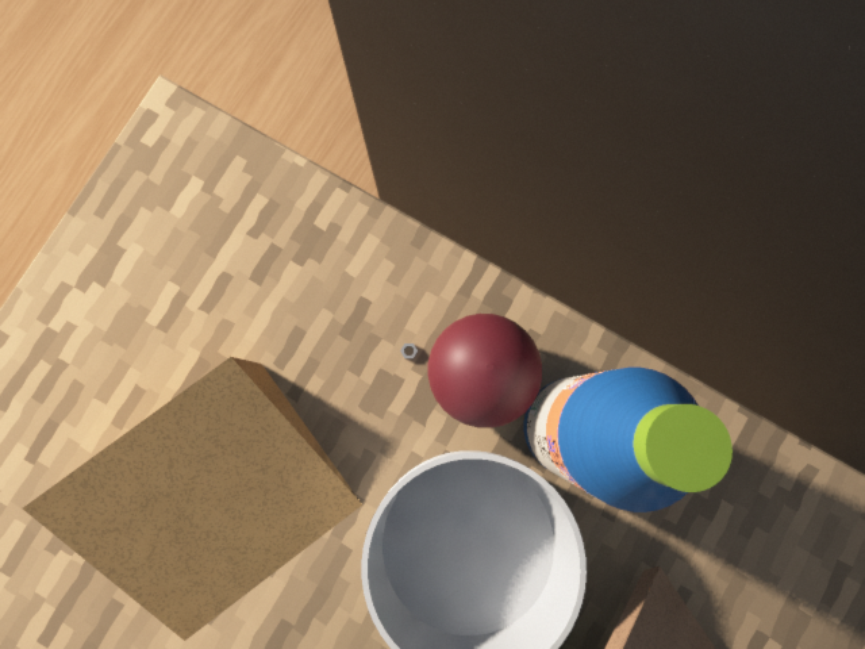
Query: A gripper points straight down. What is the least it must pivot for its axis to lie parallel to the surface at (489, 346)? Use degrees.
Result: 70
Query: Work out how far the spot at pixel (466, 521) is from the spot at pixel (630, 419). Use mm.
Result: 172
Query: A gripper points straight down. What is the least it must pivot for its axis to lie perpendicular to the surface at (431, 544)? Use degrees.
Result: 0
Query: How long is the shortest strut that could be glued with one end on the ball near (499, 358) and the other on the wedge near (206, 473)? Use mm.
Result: 76
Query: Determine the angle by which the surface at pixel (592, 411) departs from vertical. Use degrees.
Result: 27
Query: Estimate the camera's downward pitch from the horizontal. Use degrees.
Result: 83
